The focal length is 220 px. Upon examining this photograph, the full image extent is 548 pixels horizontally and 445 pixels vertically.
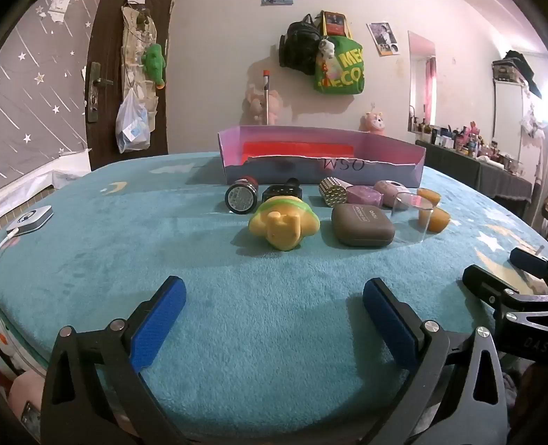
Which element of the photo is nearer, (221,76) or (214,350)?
(214,350)

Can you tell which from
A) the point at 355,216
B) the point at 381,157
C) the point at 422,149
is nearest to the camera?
the point at 355,216

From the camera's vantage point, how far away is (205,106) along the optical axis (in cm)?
121.1

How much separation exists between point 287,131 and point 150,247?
395 millimetres

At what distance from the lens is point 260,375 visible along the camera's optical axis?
0.07 m

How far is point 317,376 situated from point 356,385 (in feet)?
0.06

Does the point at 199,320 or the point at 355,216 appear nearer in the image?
the point at 199,320

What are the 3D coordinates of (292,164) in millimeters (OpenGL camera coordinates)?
(23, 71, -259)

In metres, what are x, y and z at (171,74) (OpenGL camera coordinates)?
(-0.690, 0.994, -1.076)

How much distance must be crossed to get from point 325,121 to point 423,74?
1003mm

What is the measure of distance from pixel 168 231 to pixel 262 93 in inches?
49.21

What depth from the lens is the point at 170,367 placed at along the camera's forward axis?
0.227ft

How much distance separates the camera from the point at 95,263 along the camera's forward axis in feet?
0.40

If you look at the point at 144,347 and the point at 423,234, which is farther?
the point at 423,234

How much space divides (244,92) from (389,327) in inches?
56.27

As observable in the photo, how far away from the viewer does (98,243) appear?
14.5 centimetres

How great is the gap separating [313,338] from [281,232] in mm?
68

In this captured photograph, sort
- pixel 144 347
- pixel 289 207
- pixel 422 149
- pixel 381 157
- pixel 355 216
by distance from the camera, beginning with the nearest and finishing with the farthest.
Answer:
pixel 144 347 < pixel 289 207 < pixel 355 216 < pixel 422 149 < pixel 381 157

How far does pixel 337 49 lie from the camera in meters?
0.89

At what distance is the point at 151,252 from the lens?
5.56 inches

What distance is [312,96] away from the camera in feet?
3.96

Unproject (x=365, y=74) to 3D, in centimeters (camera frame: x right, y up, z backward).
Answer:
(63.2, 101.2, -112.1)

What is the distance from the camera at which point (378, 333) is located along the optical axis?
0.286 feet
